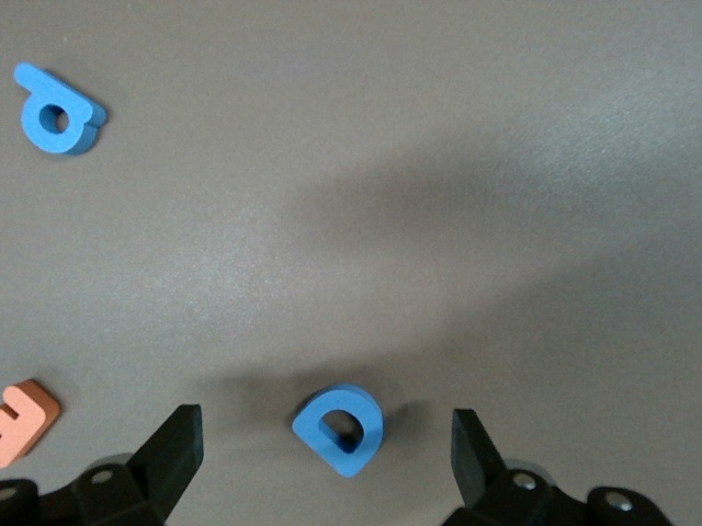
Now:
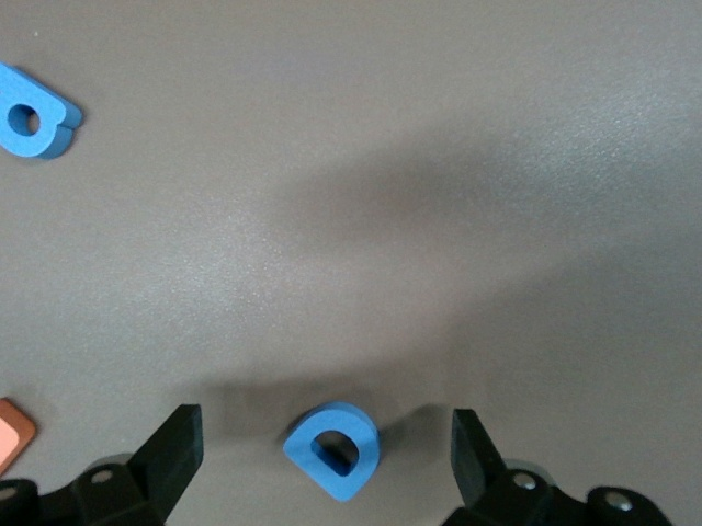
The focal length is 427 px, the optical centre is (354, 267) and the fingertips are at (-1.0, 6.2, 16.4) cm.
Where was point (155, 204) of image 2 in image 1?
[173, 197]
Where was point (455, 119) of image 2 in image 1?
[455, 118]
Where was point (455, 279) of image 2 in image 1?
[455, 268]
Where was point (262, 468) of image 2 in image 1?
[272, 446]
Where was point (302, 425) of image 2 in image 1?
[310, 405]
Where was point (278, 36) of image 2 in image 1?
[288, 39]
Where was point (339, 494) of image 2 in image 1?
[344, 470]
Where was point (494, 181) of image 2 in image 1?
[491, 176]
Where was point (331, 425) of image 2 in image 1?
[338, 405]
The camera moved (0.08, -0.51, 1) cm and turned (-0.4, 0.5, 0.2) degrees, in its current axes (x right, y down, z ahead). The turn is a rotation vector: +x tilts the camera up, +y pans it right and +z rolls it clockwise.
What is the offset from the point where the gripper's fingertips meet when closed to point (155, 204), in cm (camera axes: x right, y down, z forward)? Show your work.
In image 1: (173, 197)
Lens distortion: small, but the parallax is too slight for a reliable depth
Depth ≈ 15.4 cm
Right of the camera = (x - centre x) * depth / focal length = (155 - 354) * 15.4 / 427 = -7.2 cm
Down from the camera = (y - centre y) * depth / focal length = (204 - 267) * 15.4 / 427 = -2.3 cm
From the fingertips = (right, down, depth) - fingertips = (-7.2, -2.3, 15.4) - (-1.0, 6.2, 16.4) = (-6.2, -8.5, -1.0) cm
Is that point where the fingertips would close? no
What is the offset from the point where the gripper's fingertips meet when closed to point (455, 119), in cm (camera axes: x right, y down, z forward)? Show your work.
In image 1: (455, 118)
Lens distortion: small
Without the rotation = (455, 118) rotated by (0.4, -0.5, -0.2) degrees = (451, 115)
Parallax in x = 451 - 455 = -4 px, too small to triangulate
Depth ≈ 14.7 cm
Right of the camera = (x - centre x) * depth / focal length = (455 - 354) * 14.7 / 427 = 3.5 cm
Down from the camera = (y - centre y) * depth / focal length = (119 - 267) * 14.7 / 427 = -5.1 cm
From the fingertips = (right, down, depth) - fingertips = (3.5, -5.1, 14.7) - (-1.0, 6.2, 16.4) = (4.5, -11.3, -1.7) cm
Is that point where the fingertips would close? no
